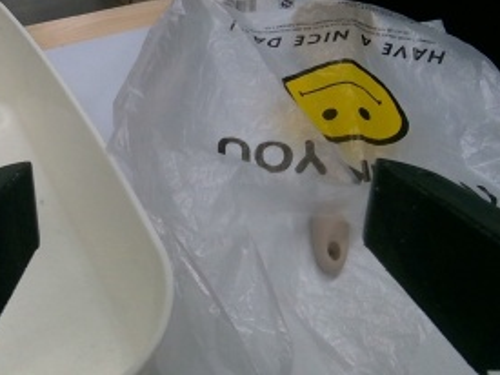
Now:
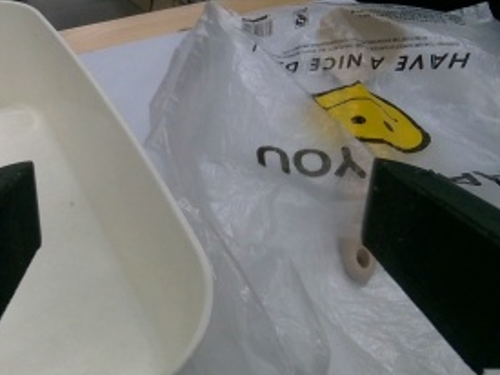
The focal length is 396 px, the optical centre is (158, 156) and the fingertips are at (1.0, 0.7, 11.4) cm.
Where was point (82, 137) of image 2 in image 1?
[49, 134]
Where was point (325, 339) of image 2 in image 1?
[291, 334]
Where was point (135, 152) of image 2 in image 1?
[100, 150]
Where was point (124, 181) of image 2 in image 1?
[87, 179]
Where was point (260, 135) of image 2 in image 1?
[225, 124]
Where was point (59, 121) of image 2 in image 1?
[28, 117]
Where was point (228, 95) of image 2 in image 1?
[198, 79]
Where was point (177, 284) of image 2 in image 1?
[137, 283]
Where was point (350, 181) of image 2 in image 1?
[311, 176]
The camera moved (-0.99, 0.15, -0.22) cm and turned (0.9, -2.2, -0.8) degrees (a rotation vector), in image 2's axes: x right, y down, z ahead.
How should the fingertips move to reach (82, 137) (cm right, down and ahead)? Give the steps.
Same point in image 1: (49, 134)
Lens distortion: small
With the camera's turn undone = (49, 134) rotated by (-0.9, 2.2, 0.8) degrees = (66, 139)
Shift in x = 66 - 82 = -16 px
Pixels from centre = 66 - 158 = -92 px
Depth = (focal length * move right - pixels from centre * move ahead) / shift = (396 * (-0.99) - (-92) * (-0.22)) / (-16) = (-392.04 - 20.24) / (-16) = -412.28 / (-16) = 25.8 cm
Right of the camera = (x - centre x) * depth / focal length = (82 - 158) * 25.8 / 396 = -5.0 cm
Down from the camera = (y - centre y) * depth / focal length = (137 - 156) * 25.8 / 396 = -1.2 cm
From the fingertips = (right, down, depth) - fingertips = (-5.0, -1.2, 25.8) - (1.0, 0.7, 11.4) = (-6.0, -1.9, 14.4) cm
Between the fingers? no
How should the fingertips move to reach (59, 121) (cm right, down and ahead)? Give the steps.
Same point in image 1: (28, 117)
Lens distortion: small
With the camera's turn undone = (28, 117) rotated by (-0.9, 2.2, 0.8) degrees = (45, 122)
Shift in x = 45 - 59 = -14 px
Pixels from centre = 45 - 158 = -113 px
Depth = (focal length * move right - pixels from centre * move ahead) / shift = (396 * (-0.99) - (-113) * (-0.22)) / (-14) = (-392.04 - 24.86) / (-14) = -416.9 / (-14) = 29.8 cm
Right of the camera = (x - centre x) * depth / focal length = (59 - 158) * 29.8 / 396 = -7.5 cm
Down from the camera = (y - centre y) * depth / focal length = (121 - 156) * 29.8 / 396 = -2.6 cm
From the fingertips = (right, down, depth) - fingertips = (-7.5, -2.6, 29.8) - (1.0, 0.7, 11.4) = (-8.5, -3.3, 18.4) cm
Between the fingers? no
